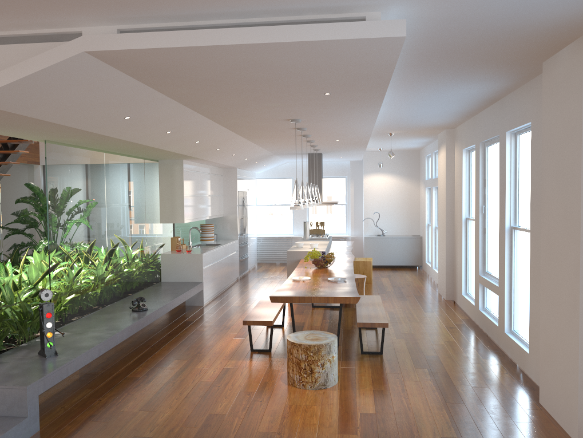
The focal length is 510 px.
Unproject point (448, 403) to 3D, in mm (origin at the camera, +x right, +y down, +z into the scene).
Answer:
(1263, 1489, 4089)

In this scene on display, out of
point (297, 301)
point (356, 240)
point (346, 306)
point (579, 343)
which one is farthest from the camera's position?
point (356, 240)

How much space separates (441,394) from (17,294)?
3.95m

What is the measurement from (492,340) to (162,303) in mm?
3982

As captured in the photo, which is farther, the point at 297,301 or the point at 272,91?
the point at 297,301

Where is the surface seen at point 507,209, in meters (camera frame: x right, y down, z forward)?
(2.28, -0.10, 5.36)

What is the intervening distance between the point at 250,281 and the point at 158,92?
648 cm

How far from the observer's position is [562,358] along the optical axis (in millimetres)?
3648

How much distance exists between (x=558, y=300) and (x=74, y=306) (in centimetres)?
464

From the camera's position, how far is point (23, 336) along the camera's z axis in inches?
197

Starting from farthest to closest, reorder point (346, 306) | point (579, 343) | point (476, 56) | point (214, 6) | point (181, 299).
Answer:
point (346, 306)
point (181, 299)
point (476, 56)
point (579, 343)
point (214, 6)

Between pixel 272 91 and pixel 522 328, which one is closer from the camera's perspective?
pixel 272 91

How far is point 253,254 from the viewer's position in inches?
472

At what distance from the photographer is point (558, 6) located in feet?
9.08

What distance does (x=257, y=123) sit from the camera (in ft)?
19.3

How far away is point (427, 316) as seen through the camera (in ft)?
23.0

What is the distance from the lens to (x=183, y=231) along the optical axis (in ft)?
29.8

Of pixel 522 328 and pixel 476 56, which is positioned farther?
pixel 522 328

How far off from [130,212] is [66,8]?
438 centimetres

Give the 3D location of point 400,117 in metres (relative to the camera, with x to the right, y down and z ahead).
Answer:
(1.43, -1.34, 6.67)

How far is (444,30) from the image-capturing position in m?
3.15

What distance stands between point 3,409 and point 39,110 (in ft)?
6.97

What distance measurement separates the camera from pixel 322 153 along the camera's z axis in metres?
10.2
